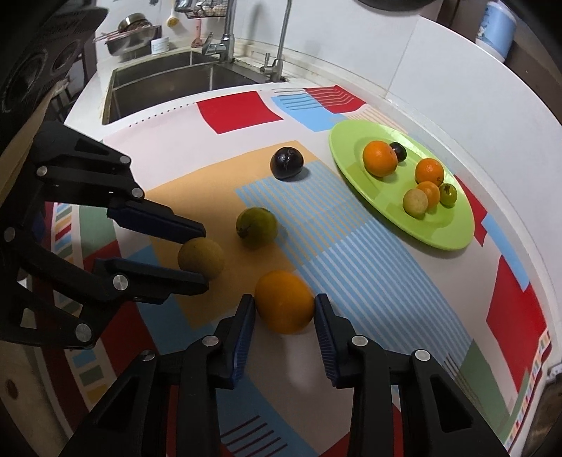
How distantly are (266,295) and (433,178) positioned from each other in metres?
0.231

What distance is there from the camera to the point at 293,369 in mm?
113

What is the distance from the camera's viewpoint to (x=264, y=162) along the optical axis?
20.1 centimetres

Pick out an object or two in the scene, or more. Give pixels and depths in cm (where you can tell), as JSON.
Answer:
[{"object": "sink", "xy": [168, 81], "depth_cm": 44.7}, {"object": "faucet", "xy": [281, 52]}, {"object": "blue-white bottle", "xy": [495, 31]}, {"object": "large orange", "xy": [284, 301], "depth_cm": 10.4}]

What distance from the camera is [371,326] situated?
134 mm

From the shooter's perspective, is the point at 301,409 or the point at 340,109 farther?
the point at 340,109

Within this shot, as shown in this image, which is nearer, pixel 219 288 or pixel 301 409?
pixel 301 409

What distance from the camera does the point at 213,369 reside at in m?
0.064

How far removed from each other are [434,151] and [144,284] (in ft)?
1.337

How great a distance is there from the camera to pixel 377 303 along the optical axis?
14.4cm

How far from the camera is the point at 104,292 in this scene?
61mm

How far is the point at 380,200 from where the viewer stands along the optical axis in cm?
17.9

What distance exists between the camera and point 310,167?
209 millimetres

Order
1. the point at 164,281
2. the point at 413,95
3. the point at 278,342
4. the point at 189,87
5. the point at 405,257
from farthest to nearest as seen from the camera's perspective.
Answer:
1. the point at 189,87
2. the point at 413,95
3. the point at 405,257
4. the point at 278,342
5. the point at 164,281

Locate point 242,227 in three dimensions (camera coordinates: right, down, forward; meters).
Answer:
(-0.026, -0.009, 0.135)

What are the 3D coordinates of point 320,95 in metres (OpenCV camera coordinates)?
(0.067, -0.267, 0.324)

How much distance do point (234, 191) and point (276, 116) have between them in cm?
16.0

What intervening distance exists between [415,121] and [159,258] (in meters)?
0.412
